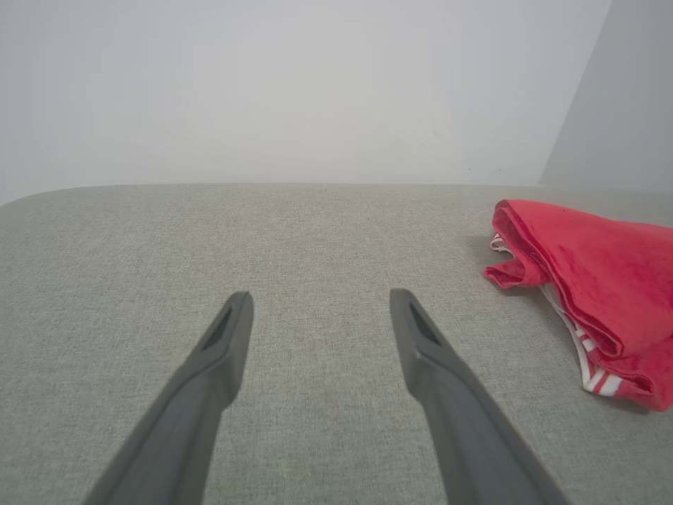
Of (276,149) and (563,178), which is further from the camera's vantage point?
(563,178)

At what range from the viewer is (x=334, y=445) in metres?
0.181

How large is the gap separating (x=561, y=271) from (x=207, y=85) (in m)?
0.572

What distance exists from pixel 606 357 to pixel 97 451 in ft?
1.012

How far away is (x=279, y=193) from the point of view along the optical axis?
429mm

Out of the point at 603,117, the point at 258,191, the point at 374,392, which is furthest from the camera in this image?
the point at 603,117

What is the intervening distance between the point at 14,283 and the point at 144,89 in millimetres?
412

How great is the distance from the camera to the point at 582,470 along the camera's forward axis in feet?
0.585

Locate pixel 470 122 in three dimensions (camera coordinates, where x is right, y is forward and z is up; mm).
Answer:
(255, 667, 248)

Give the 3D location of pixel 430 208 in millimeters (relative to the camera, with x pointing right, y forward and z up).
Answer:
(109, 401, 50)

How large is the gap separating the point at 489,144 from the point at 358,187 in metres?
0.385

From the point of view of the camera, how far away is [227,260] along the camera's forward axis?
29.6 centimetres

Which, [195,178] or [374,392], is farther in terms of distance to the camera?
[195,178]

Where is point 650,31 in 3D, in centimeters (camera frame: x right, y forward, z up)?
(57.2, 61.3, 40.2)

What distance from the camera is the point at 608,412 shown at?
8.06 inches

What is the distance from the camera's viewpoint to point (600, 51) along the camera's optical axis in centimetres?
62.4

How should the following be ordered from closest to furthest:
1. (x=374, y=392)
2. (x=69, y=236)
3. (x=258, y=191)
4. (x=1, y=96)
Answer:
(x=374, y=392) → (x=69, y=236) → (x=258, y=191) → (x=1, y=96)

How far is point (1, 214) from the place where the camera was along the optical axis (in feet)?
1.247

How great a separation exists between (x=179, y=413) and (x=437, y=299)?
23.4 centimetres

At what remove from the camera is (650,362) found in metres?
0.218

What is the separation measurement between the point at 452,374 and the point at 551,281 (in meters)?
0.233

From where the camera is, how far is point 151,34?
51.8 centimetres

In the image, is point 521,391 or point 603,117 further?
point 603,117
